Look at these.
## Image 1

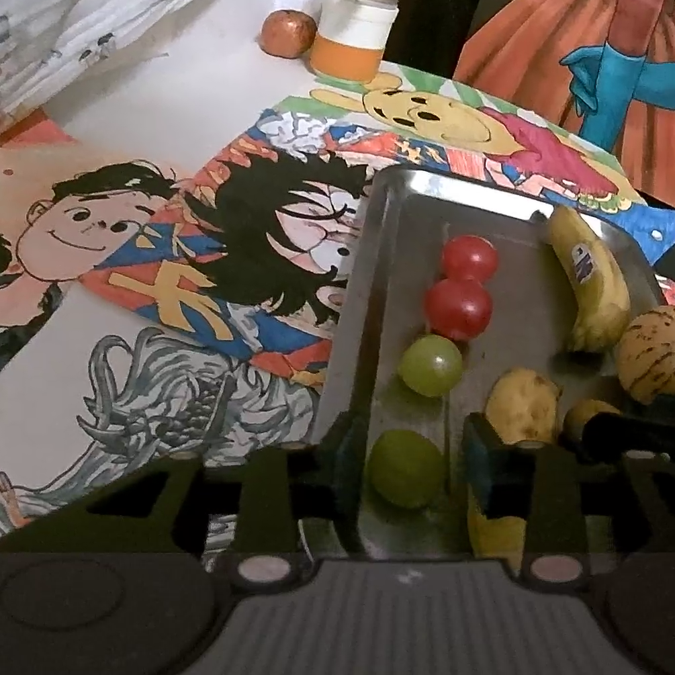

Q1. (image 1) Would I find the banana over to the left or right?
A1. right

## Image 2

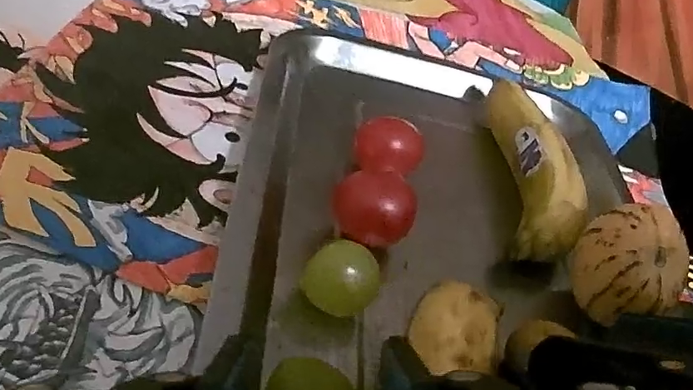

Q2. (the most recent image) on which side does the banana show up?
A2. right

